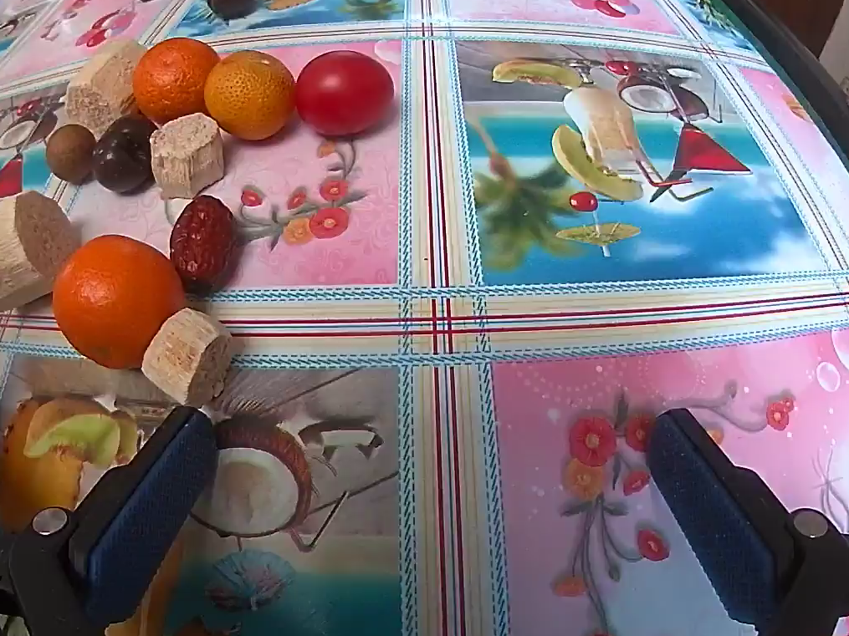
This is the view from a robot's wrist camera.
Input: From which side should air be blown at the red date to move it away from the photo's middle, right or left?
Output: right
Input: Using only one horizontal arrow key, which one, right or left, walks a crosshair from the red date onto the red tomato at pixel (344, 93)?
Output: right
Input: If the photo were flipped upside down, which of the red date or the red tomato at pixel (344, 93) would end up nearer the bottom edge?
Output: the red tomato
Input: Scanning the photo from top to bottom, which of the red tomato at pixel (344, 93) or the red date would you reach first?
Output: the red tomato
